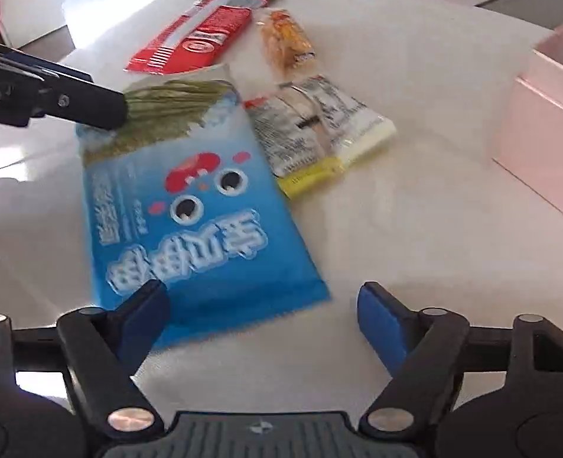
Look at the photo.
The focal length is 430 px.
(1) What's the range from the camera to the spot at pixel 2,6? (in metres)
Solution: 1.283 metres
(2) What's the range from the camera to the spot at pixel 152,165? (in metres)
Solution: 0.189 metres
(3) What's the range from the camera to the spot at pixel 450,278? (in metres)
Solution: 0.170 metres
(4) What's the range from the camera to the spot at pixel 197,64? (in metres)
Solution: 0.268 metres
(5) What's the range from the camera to the spot at pixel 169,237? (in metres)
Solution: 0.171 metres
(6) What's the range from the camera to the spot at pixel 163,260? (in metres)
Solution: 0.166 metres
(7) I'd like the distance from the camera to the spot at pixel 7,266. (in metres)
Solution: 0.188 metres
